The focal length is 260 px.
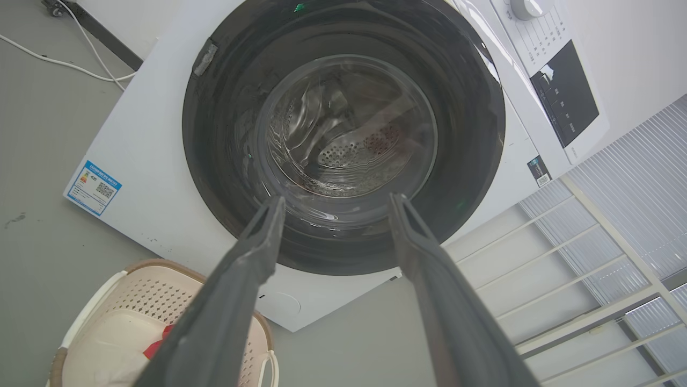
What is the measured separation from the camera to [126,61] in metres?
0.90

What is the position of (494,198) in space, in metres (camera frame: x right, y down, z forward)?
(0.291, 0.026, 0.500)

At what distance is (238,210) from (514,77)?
50.1 centimetres

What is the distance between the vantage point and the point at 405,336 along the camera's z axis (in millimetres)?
1215

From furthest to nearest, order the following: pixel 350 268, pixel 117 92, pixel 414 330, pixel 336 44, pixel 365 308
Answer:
pixel 414 330
pixel 365 308
pixel 117 92
pixel 350 268
pixel 336 44

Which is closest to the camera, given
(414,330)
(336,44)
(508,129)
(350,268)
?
(336,44)

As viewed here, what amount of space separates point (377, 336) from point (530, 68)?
40.62 inches

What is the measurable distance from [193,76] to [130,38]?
805 mm

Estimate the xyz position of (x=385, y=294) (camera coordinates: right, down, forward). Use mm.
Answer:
(219, 550, 1317)

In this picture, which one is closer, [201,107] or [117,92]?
[201,107]

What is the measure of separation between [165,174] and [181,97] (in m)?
0.15

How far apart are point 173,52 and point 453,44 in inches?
15.11

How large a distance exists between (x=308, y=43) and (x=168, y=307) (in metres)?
0.53

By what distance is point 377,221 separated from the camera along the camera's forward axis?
51.4cm

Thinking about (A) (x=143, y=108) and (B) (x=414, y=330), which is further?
(B) (x=414, y=330)

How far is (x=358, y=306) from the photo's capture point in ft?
3.52

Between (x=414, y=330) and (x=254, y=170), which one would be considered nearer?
(x=254, y=170)

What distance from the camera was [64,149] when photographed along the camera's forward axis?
569 mm

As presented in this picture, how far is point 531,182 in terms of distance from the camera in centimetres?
48.6

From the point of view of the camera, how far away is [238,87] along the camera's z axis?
375 mm

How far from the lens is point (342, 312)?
3.204ft

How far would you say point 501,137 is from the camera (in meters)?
0.39

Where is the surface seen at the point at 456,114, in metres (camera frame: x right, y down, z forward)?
(0.172, -0.107, 0.394)
